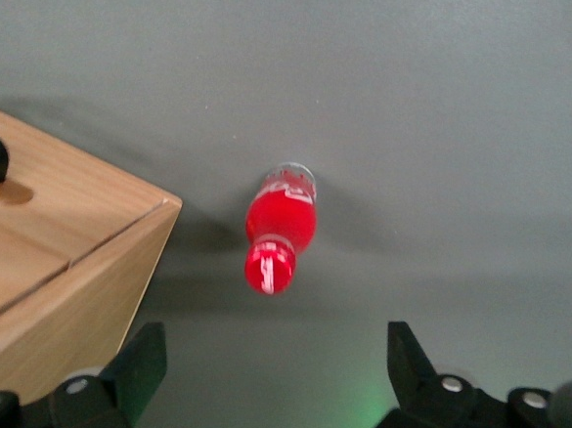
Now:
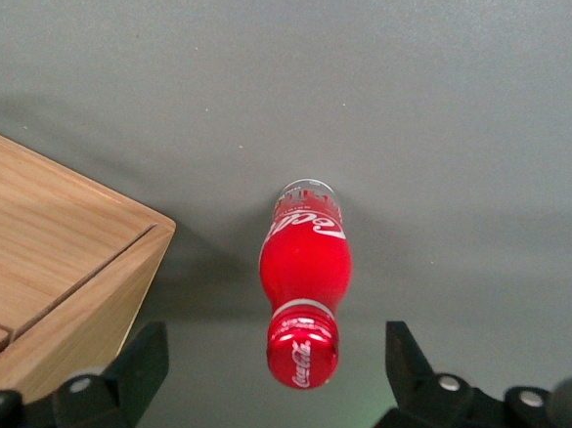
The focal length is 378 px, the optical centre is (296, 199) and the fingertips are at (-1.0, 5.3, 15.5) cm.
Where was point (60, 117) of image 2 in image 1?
[87, 115]
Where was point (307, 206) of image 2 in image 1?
[285, 180]
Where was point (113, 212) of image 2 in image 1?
[132, 190]
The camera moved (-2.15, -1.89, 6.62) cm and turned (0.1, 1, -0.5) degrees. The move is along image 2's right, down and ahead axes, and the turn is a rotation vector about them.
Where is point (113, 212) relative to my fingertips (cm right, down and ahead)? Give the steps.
Same point in image 1: (132, 190)
Lens distortion: small
With the camera's turn undone = (132, 190) rotated by (-0.1, -1, 0.5) degrees = (124, 189)
Parallax in y = 189 − 212 = -23 px
Pixels from centre = 189 − 199 = -10 px
Depth = (focal length × move down − pixels from centre × move ahead) ÷ parallax = (378 × (-1.89) − (-10) × 6.62) ÷ (-23) = (-714.42 − (-66.2)) ÷ (-23) = -648.22 ÷ (-23) = 28.2 cm
Right of the camera = (x − centre x) × depth ÷ focal length = (113 − 296) × 28.2 ÷ 378 = -13.7 cm
Down from the camera = (y − centre y) × depth ÷ focal length = (212 − 199) × 28.2 ÷ 378 = 1.0 cm
Offset = (right, down, depth) − fingertips = (-13.7, 1.0, 28.2) − (-1.0, 5.3, 15.5) = (-12.7, -4.3, 12.7) cm
If I closed now, would that point be between the fingertips? no
